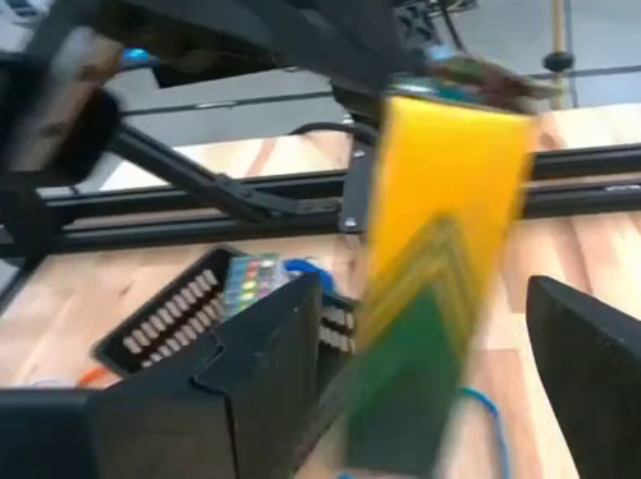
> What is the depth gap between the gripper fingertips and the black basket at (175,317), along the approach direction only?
20.3 cm
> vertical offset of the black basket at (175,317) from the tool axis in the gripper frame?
Down: 13.9 cm
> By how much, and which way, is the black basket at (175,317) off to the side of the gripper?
Left: 16.1 cm
